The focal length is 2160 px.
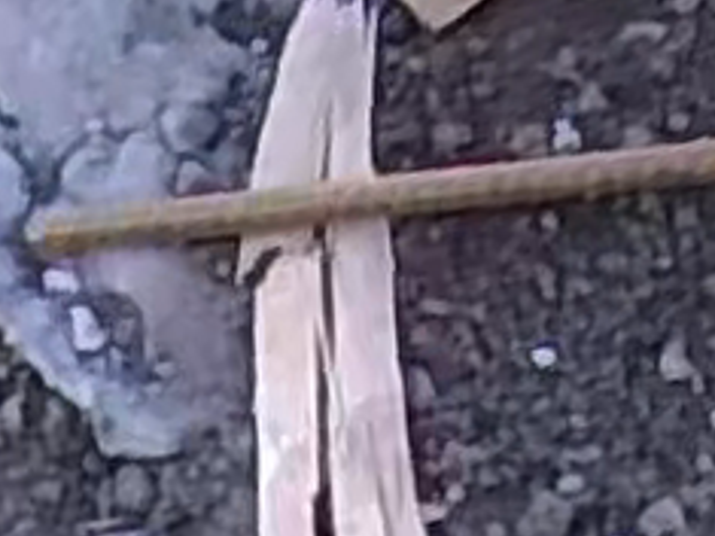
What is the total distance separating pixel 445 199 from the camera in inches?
21.27

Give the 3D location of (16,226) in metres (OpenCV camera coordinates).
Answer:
(-0.085, -0.010, 0.537)

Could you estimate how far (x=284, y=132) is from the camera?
0.55 m

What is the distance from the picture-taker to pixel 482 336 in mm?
537

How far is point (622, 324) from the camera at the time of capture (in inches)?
21.24

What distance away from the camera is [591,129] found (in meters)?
0.55

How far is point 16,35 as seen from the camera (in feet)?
1.79

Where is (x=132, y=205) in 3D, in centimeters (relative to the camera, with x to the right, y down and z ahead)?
(-5.6, -1.6, 53.9)

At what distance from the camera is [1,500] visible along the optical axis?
529 mm

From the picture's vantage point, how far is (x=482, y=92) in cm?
55.7

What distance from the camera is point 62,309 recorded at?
0.53 m

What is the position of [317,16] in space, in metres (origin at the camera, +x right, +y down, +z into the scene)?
(-0.010, -0.065, 0.561)
